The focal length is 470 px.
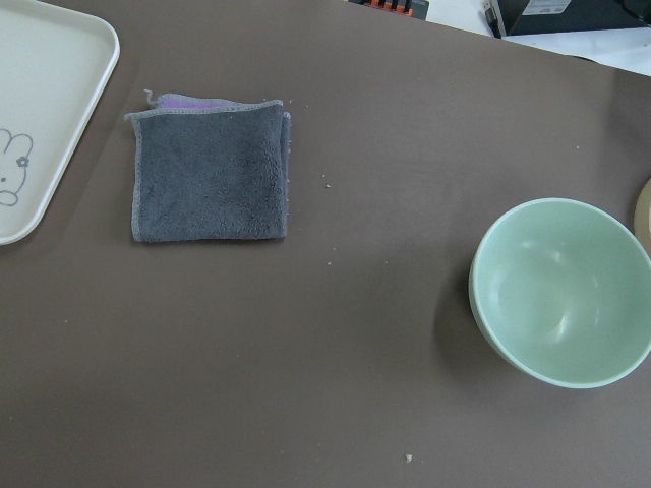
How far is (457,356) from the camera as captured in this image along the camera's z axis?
36.5cm

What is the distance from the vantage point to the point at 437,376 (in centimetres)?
36.1

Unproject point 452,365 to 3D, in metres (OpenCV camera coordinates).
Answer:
(0.097, 0.095, 0.363)

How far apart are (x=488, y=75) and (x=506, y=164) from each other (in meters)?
0.090

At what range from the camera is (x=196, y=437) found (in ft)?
1.118

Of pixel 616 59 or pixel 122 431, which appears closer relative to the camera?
pixel 122 431

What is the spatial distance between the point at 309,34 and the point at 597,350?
361mm

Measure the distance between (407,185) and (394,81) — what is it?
103 mm

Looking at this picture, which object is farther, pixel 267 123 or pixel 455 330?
pixel 267 123

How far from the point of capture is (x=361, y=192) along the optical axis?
0.400m

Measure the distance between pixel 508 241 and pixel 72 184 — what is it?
0.353 metres

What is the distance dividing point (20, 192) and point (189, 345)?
0.190 metres

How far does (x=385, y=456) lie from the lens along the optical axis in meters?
0.343

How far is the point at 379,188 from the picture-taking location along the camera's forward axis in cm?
40.2

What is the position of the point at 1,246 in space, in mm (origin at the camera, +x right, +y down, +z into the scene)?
(-259, 3, 373)

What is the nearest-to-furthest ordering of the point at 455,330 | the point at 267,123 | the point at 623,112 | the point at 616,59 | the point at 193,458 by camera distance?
the point at 193,458
the point at 455,330
the point at 267,123
the point at 623,112
the point at 616,59

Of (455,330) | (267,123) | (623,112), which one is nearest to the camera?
(455,330)

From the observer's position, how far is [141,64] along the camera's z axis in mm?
425

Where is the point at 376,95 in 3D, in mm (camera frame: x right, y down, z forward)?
(46, -134, 428)

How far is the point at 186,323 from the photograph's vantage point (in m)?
0.363

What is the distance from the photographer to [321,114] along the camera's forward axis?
1.376 feet

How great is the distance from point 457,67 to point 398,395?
300 millimetres

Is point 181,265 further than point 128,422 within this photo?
Yes
